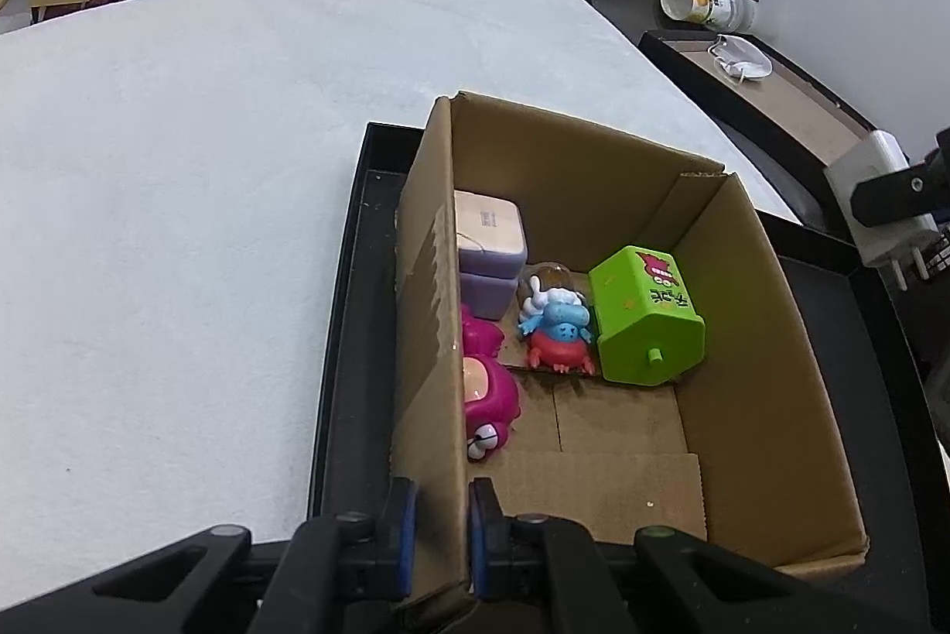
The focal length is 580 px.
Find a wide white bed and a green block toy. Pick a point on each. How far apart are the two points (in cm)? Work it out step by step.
Wide white bed: at (100, 210), depth ≈ 27.6 cm
Green block toy: at (646, 320), depth ≈ 24.7 cm
Difference across the image ≈ 29.1 cm
Depth difference = 27.6 − 24.7 = 2.9 cm
Distance = √(difference across the image² + depth difference²) = √(29.1² + 2.9²) = 29.2 cm
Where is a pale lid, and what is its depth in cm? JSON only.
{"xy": [488, 243], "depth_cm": 24.8}
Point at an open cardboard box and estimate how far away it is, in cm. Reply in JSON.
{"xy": [743, 334], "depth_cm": 24.0}
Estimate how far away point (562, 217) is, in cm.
28.6
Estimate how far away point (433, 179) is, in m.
0.212
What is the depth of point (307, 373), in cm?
25.5
